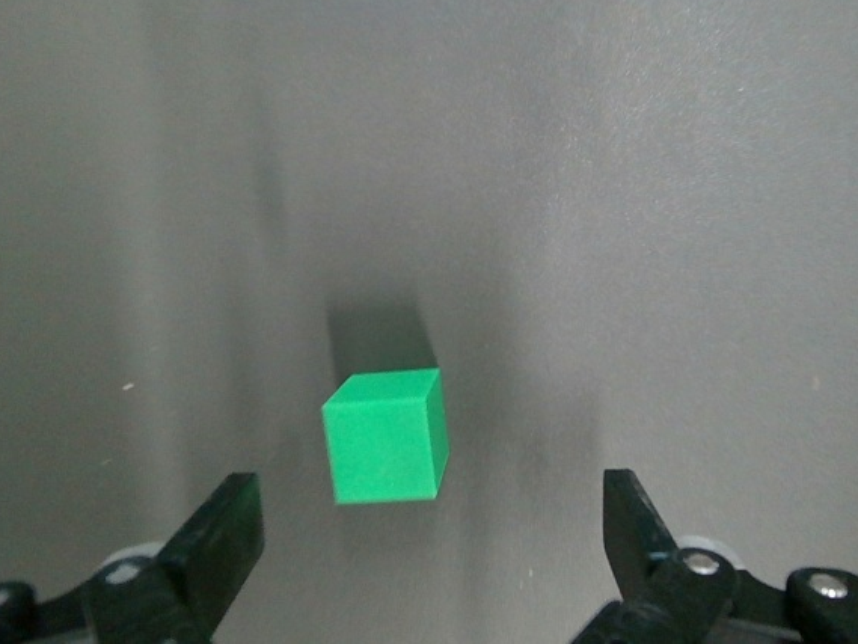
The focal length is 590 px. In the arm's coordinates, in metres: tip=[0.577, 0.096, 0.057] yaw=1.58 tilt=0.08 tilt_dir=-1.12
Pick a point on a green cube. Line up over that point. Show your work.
Green cube: pixel (383, 418)
Where the gripper would land: (449, 452)
Error right in the image ~ -0.020 m
Error up in the image ~ 0.017 m
Image right, in the arm's axes = (cos(yaw), sin(yaw)) = (cos(1.58), sin(1.58)) = (-0.009, 1.000)
Image up, in the arm's axes = (-sin(yaw), cos(yaw)) = (-1.000, -0.009)
Move = error right * image right + error up * image up = -0.020 * (-0.009, 1.000) + 0.017 * (-1.000, -0.009) = (-0.017, -0.020) m
Target = tip + move = (0.577, 0.096) + (-0.017, -0.020) = (0.560, 0.076) m
Length of the move = sqrt((-0.017)**2 + (-0.020)**2) = 0.026 m
Lined up before moving (within 0.02 m)? 0.026 >= 0.02, so no
